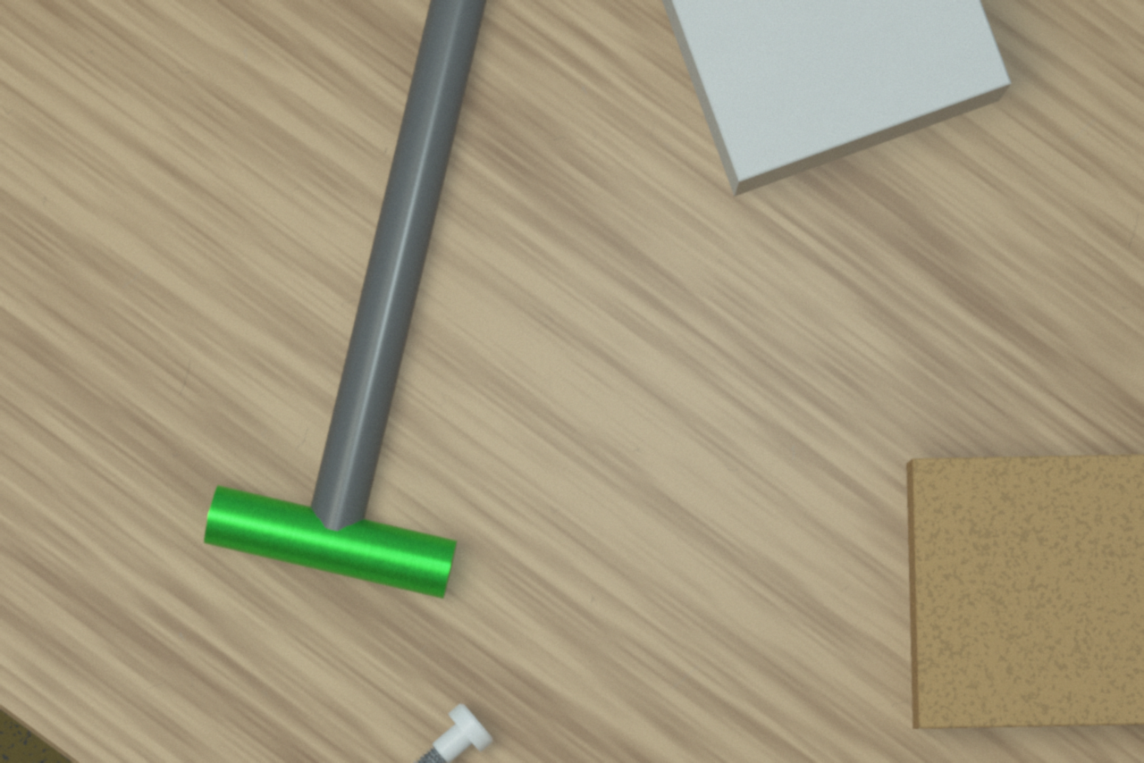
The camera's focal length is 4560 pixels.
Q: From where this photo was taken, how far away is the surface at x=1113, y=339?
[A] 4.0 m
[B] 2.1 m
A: [B] 2.1 m
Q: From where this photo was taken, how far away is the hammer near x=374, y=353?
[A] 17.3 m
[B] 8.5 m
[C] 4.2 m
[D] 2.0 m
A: [D] 2.0 m
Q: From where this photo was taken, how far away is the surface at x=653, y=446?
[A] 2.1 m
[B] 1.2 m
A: [A] 2.1 m
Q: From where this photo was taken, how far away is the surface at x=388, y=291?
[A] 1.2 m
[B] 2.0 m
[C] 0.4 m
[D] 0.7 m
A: [B] 2.0 m
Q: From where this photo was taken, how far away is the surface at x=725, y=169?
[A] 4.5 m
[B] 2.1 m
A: [B] 2.1 m
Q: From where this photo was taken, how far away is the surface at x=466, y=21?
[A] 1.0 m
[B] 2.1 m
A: [B] 2.1 m
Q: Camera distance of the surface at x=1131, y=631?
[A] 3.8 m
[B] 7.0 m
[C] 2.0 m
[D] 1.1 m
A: [C] 2.0 m
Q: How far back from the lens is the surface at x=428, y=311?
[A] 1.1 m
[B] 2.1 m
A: [B] 2.1 m
